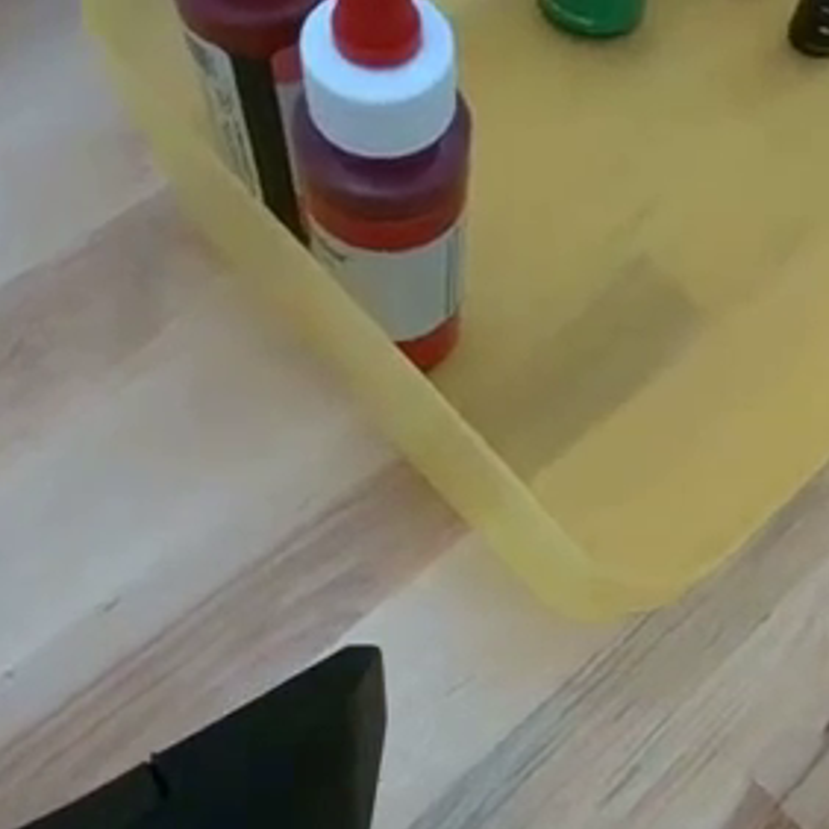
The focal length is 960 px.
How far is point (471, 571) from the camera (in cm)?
23.6
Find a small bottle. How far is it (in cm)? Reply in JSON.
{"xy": [383, 119], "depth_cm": 16.0}
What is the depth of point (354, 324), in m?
0.20
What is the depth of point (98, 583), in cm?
22.4
